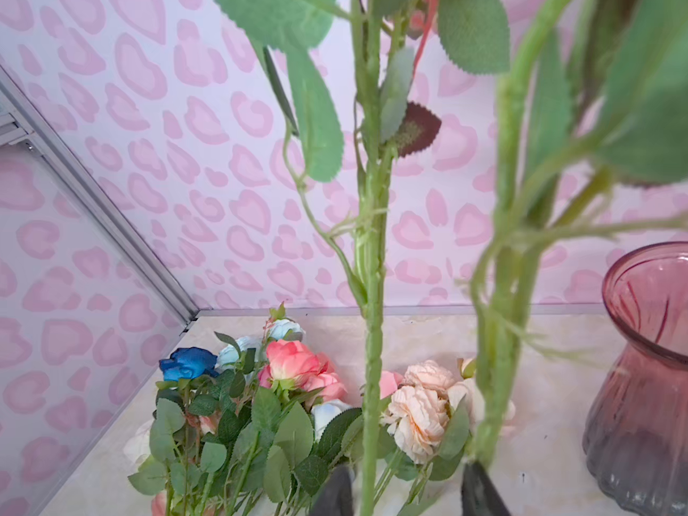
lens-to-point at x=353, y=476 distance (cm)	39
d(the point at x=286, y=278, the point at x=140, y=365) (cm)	35
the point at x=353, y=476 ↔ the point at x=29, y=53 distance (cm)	69
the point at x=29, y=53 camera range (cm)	59
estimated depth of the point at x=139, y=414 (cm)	64
